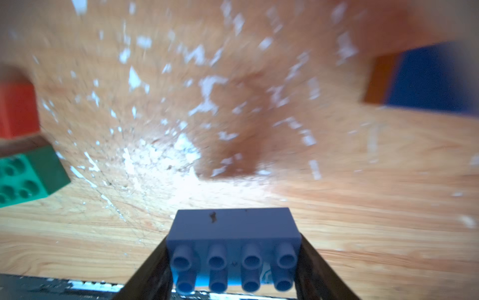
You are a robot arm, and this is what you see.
If you stood facing the lens, would the small blue brick seen at (230,247) be on your right compared to the green brick seen at (44,178)? no
Which of the small blue brick seen at (230,247) or the green brick seen at (44,178) sits with a smaller gap to the image's lower border? the small blue brick
In a horizontally flipped copy of this photo, which side of the green brick seen at (44,178) would the small blue brick seen at (230,247) be on: right or left? left
Would a stick that only spans the distance from the camera to the small blue brick seen at (230,247) be long enough to touch the green brick seen at (44,178) from the camera? no
If a fog effect that thickens with distance were added to this image, which of the small blue brick seen at (230,247) or the green brick seen at (44,178) would look more washed out? the green brick
